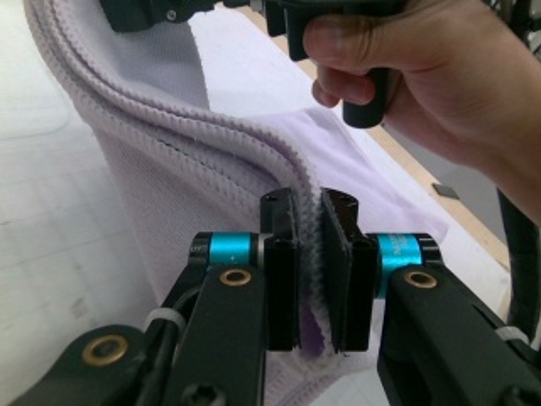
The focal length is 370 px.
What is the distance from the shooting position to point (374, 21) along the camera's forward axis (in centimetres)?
15.0

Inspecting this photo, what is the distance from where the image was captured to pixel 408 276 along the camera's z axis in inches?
2.73

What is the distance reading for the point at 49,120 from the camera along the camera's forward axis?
23.0 cm

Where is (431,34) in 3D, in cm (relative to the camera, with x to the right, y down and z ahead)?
(6.5, -6.8, 14.8)

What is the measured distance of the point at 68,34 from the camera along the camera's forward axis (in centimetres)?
12.0

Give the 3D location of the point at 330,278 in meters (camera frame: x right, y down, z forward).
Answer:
(0.014, 0.017, 0.084)

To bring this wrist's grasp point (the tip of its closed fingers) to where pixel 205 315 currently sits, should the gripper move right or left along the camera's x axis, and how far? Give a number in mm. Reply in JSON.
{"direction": "left", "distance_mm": 20}

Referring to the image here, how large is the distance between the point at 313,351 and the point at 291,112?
33.4cm

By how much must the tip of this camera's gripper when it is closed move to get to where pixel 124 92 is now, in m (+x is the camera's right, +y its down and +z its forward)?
(-0.057, -0.043, 0.004)

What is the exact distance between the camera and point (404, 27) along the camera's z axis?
0.148 meters

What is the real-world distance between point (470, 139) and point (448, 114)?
0.078ft

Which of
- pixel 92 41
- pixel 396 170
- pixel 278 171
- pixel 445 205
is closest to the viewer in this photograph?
pixel 278 171

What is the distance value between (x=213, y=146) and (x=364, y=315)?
0.203ft

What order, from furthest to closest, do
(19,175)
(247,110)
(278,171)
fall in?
(247,110) > (19,175) > (278,171)

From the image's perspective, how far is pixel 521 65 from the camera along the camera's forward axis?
0.513ft

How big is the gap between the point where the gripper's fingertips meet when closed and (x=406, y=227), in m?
0.261

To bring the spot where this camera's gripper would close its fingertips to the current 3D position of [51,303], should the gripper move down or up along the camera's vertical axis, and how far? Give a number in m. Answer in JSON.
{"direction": "down", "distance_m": 0.037}

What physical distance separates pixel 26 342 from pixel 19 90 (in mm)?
168

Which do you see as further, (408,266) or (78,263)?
(78,263)

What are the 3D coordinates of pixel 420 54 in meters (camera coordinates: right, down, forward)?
(0.062, -0.062, 0.152)

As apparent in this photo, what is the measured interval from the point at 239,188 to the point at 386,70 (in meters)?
0.122

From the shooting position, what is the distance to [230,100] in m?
0.353

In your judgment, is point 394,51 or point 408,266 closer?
point 408,266

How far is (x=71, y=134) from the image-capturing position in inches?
9.08

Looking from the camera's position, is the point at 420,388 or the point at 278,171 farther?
the point at 278,171

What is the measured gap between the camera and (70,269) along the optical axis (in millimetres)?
174

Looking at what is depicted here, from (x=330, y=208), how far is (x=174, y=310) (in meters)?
0.043
